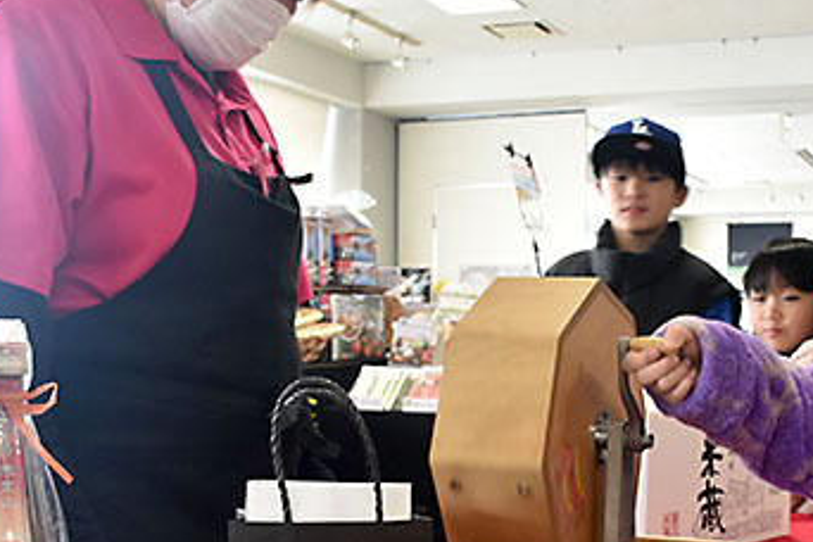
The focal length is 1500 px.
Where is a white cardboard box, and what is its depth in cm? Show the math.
Pixel: (704, 490)
Opposite edges: (643, 457), (785, 533)
Size in pixels = √((785 − 643)² + (533 − 457)²) = 161 px
Physical size ≈ 18.7 cm
Depth = focal length × physical size ÷ size in pixels = 1500 × 18.7 ÷ 161 = 174.2 cm
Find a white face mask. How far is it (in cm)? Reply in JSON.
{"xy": [222, 17], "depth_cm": 156.2}
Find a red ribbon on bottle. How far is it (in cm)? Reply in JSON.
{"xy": [13, 407], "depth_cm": 87.0}
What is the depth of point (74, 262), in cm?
140.6
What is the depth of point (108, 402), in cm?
143.2
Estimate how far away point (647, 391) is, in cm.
135.2
